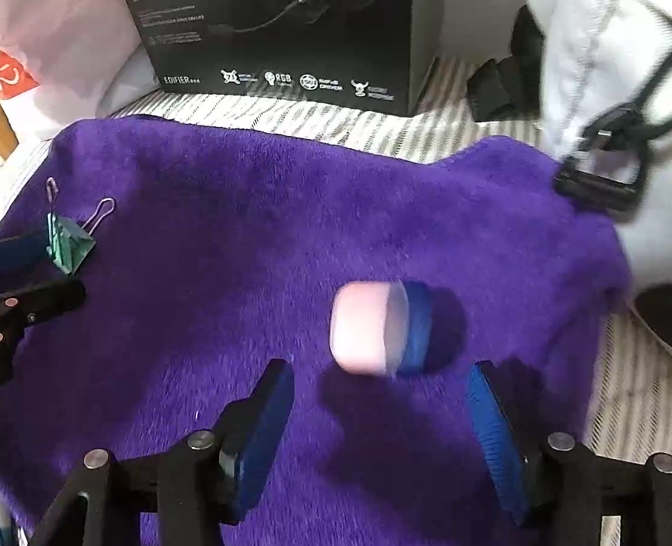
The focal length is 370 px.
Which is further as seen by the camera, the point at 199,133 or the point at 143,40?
the point at 143,40

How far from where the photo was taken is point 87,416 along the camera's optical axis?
14.2cm

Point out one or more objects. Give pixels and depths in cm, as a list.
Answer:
- free pink-and-blue cap [377,327]: 12.7 cm

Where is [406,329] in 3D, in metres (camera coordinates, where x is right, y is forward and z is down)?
(0.024, 0.125, 0.019)

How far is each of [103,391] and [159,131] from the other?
13.8cm

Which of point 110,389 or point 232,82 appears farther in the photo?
point 232,82

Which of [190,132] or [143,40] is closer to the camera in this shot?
[190,132]

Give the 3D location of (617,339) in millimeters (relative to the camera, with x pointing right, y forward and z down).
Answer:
(126, 132, 31)

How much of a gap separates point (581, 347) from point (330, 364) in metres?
0.092

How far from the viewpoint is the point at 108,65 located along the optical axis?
0.228m

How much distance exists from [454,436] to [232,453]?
0.084 metres

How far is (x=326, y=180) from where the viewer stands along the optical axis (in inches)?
6.12

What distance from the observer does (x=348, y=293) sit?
0.138 metres

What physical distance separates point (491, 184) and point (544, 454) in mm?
102

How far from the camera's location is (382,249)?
0.513 feet

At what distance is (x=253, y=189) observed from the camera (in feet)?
0.566

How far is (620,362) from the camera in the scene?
0.127 meters

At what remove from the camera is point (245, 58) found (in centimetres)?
21.2
